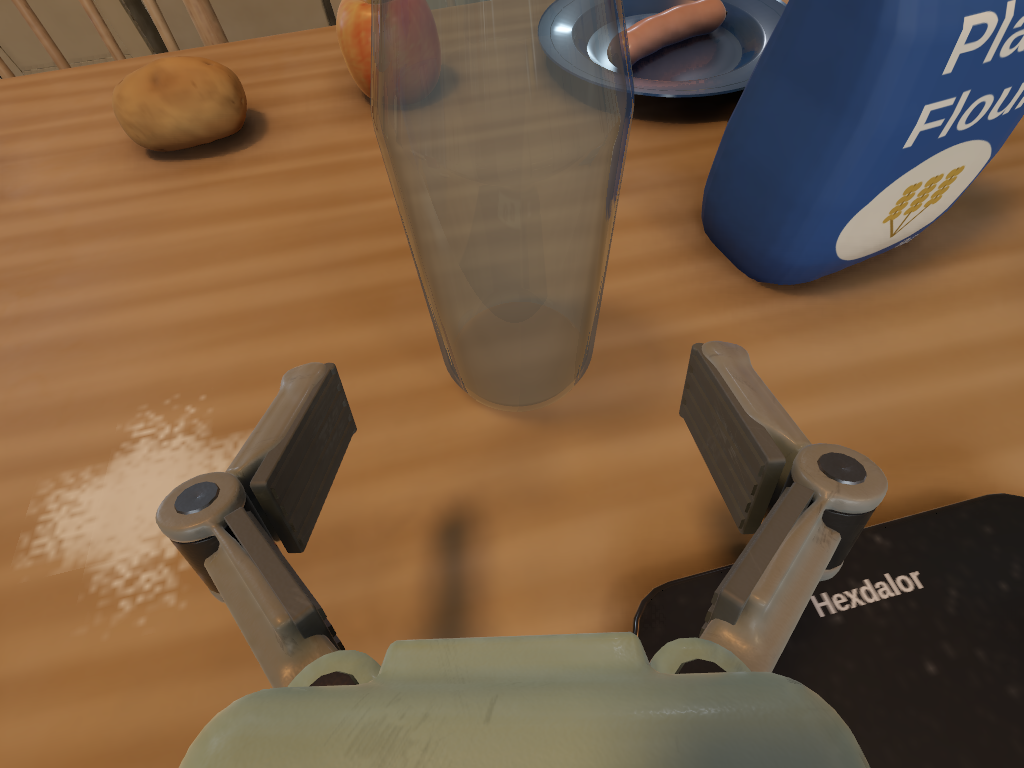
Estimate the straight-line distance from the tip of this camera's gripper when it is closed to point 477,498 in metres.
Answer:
0.089

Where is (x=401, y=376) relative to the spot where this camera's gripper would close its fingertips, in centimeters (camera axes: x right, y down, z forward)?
(-5.7, -0.5, 10.8)

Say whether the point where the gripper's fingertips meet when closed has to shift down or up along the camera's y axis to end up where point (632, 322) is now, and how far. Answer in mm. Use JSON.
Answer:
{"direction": "up", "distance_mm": 34}

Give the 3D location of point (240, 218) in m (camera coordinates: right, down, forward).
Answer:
(-0.180, -0.110, 0.316)

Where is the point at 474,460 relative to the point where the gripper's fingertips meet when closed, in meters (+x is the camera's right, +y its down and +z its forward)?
(-0.018, 0.034, 0.082)

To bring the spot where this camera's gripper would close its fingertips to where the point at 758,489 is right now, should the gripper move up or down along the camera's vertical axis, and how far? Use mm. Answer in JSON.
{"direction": "down", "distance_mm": 21}

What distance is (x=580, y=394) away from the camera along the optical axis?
0.766 ft

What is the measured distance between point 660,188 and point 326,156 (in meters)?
0.239

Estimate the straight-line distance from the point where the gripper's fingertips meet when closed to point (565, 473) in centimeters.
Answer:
8.9

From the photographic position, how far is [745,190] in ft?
0.791

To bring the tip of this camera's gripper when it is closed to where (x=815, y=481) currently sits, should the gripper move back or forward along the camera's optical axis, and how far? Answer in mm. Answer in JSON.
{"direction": "back", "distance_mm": 50}

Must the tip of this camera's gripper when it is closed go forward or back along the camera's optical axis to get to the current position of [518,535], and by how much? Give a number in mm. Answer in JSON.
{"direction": "forward", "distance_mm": 63}

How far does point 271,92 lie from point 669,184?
337 millimetres

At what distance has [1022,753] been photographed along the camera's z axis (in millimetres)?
142

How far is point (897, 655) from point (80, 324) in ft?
1.350

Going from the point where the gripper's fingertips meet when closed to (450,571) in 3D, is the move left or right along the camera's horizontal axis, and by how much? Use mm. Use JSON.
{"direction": "left", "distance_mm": 26}

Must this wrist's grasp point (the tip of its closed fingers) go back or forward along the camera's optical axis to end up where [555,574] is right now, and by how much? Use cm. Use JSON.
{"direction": "forward", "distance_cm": 5.4}

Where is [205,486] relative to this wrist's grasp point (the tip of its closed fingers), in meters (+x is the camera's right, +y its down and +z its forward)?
(-0.061, 0.019, -0.043)

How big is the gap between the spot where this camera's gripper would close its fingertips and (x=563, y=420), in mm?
95

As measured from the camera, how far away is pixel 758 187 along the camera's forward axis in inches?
9.17
